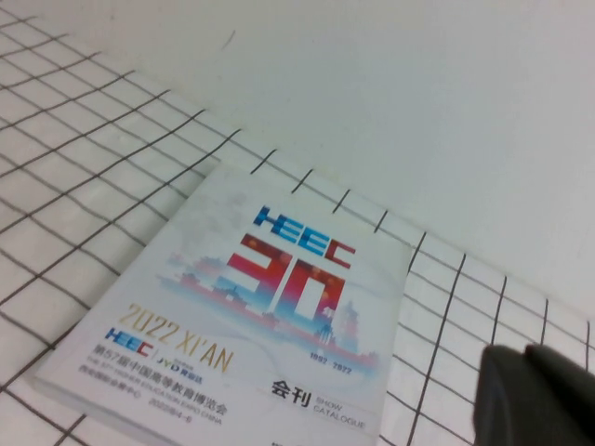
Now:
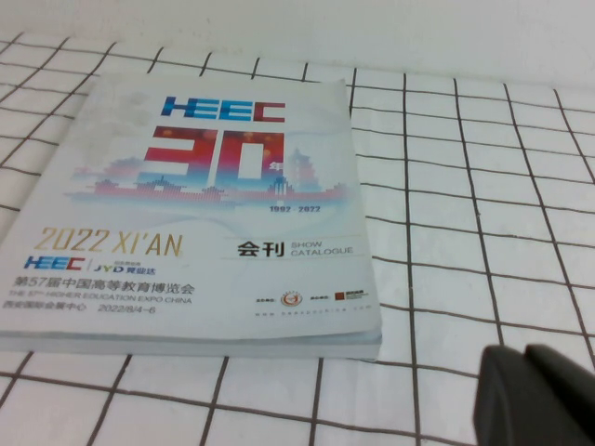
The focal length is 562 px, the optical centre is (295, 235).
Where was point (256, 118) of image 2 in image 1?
[327, 255]
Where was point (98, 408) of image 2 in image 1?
out of view
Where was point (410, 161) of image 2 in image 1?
[440, 347]
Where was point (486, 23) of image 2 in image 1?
[551, 247]
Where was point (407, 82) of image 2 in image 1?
[464, 264]
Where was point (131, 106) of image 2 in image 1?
[232, 205]
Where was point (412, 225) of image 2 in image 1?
[420, 415]
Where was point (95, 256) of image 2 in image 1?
[161, 348]
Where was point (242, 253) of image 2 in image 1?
[274, 390]
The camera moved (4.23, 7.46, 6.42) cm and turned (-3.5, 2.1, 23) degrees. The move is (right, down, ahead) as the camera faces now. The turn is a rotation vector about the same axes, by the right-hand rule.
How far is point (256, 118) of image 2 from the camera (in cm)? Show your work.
Same point in image 1: (327, 255)
Lens distortion: small
Without the rotation = (327, 255) rotated by (3.5, -2.1, -23) degrees = (305, 212)
Shift in y = 212 - 118 = 94 px
Pixels from centre = 212 - 235 = -23 px
Depth = (focal length × move down - pixels from centre × move ahead) / shift = (562 × 7.46 - (-23) × 6.42) / 94 = (4192.52 - (-147.66)) / 94 = 4340.18 / 94 = 46.2 cm
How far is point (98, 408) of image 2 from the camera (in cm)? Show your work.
Same point in image 1: out of view, so can't triangulate
Estimated depth ≈ 27.0 cm
